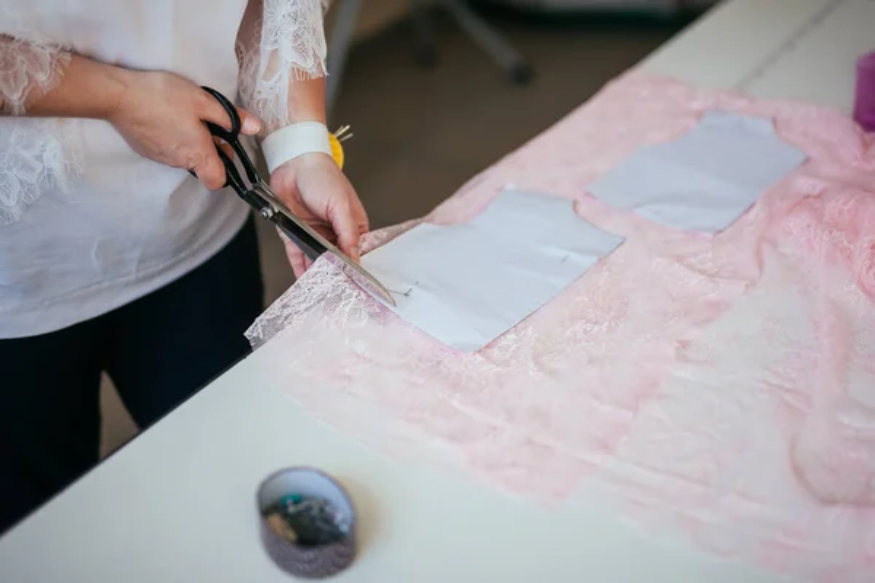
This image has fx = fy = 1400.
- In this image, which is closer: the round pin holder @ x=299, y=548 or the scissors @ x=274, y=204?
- The round pin holder
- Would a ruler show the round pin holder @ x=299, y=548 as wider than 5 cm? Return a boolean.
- True
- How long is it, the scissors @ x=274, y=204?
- 22.9 cm
